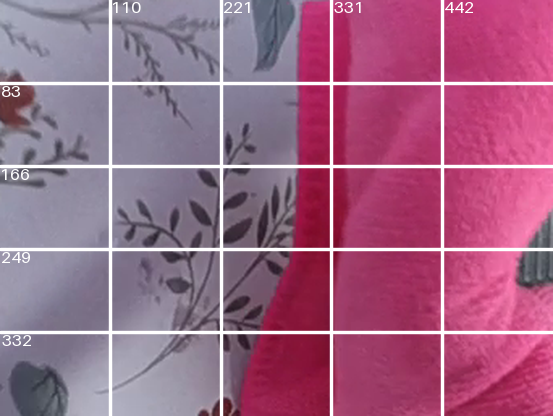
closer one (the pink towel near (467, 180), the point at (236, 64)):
The pink towel near (467, 180).
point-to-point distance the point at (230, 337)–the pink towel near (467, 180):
8 centimeters.
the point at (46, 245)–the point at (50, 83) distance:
4 centimeters.
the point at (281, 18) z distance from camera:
17 centimeters.
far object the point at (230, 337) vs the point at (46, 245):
The point at (230, 337).
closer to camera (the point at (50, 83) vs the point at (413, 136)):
The point at (413, 136).
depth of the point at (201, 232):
14 centimeters.
